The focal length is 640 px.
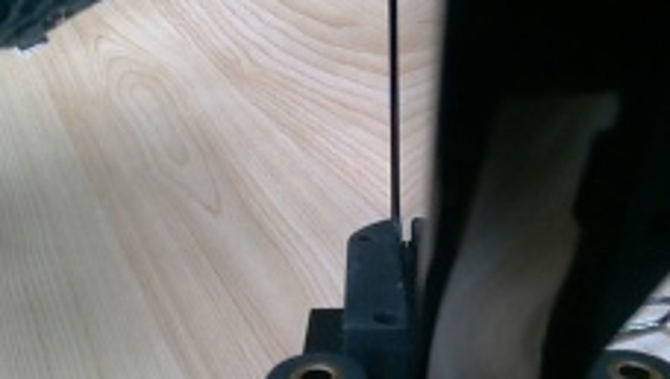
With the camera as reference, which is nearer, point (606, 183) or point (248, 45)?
point (606, 183)

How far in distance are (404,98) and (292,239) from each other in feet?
0.327

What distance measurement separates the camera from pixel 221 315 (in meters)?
0.235

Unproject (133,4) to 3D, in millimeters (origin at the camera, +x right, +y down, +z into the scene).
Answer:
(-148, -137, 494)

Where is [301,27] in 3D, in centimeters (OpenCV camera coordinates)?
(-2.0, -9.8, 39.8)

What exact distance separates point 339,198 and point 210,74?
0.151 meters

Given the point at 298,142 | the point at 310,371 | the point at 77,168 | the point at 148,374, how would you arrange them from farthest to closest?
the point at 77,168 > the point at 298,142 > the point at 148,374 > the point at 310,371

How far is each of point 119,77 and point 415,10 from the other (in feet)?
0.610

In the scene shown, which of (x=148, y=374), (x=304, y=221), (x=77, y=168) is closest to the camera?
(x=148, y=374)

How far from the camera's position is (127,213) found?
0.297 metres

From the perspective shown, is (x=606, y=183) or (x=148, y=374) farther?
(x=148, y=374)

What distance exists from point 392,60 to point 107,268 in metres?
0.176

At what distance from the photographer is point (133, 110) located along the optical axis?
1.213ft

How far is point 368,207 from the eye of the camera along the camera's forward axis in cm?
26.1

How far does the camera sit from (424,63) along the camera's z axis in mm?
332

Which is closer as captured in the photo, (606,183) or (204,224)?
(606,183)

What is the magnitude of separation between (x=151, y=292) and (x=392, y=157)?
114 mm

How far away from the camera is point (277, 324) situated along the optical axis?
22.5 cm

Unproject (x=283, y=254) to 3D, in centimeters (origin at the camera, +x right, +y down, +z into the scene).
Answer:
(-2.0, 2.6, 25.2)

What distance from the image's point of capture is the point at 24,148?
36.6 cm

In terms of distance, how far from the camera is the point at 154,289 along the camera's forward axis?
0.255 meters

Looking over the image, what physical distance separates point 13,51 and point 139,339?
32.8 cm

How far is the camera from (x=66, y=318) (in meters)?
0.255
